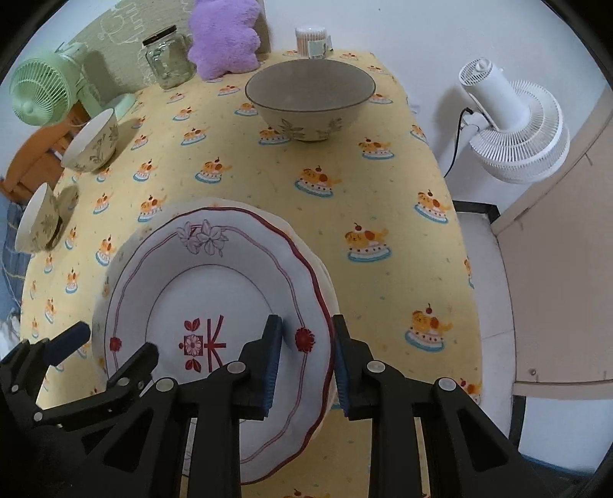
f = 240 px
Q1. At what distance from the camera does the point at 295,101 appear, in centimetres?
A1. 22.5 cm

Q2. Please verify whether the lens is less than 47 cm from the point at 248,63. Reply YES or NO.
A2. YES

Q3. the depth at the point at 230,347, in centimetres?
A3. 13.3 cm

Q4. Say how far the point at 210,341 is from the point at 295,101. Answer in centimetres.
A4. 25.6 cm

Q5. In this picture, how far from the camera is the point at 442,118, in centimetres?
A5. 50.1 cm

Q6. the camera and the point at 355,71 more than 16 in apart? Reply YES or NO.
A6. NO

